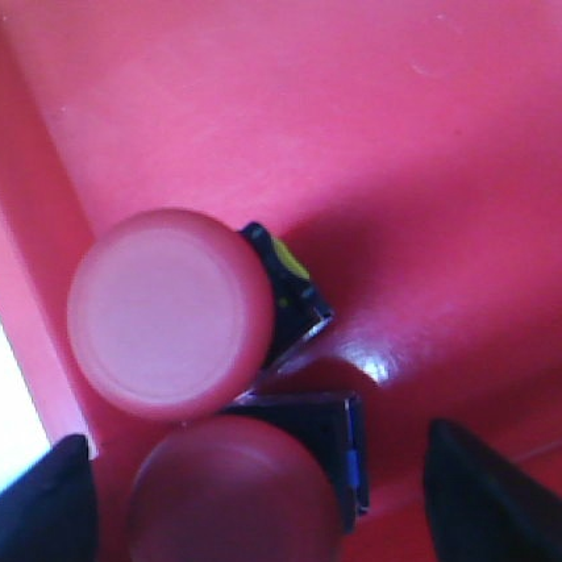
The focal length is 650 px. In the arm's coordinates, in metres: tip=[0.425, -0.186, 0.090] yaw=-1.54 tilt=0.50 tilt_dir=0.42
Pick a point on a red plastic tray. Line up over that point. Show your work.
Red plastic tray: at (462, 163)
Going straight down, the gripper lands at: (269, 478)
Gap right in the image ≈ 0.042 m
Gap up in the image ≈ 0.074 m
Image right, in the arm's axes = (cos(yaw), sin(yaw)) = (cos(-1.54), sin(-1.54)) = (0.031, -1.000)
Image up, in the arm's axes = (-sin(yaw), cos(yaw)) = (1.000, 0.031)
Move = gap right · image right + gap up · image up = 0.042 · (0.031, -1.000) + 0.074 · (1.000, 0.031) = (0.075, -0.040) m
Goal = tip + move = (0.425, -0.186) + (0.075, -0.040) = (0.500, -0.226) m
Distance to move = √(0.075² + (-0.040)²) = 0.085 m
Already lined up (within 0.02 m)? 0.085 ≥ 0.02, so no
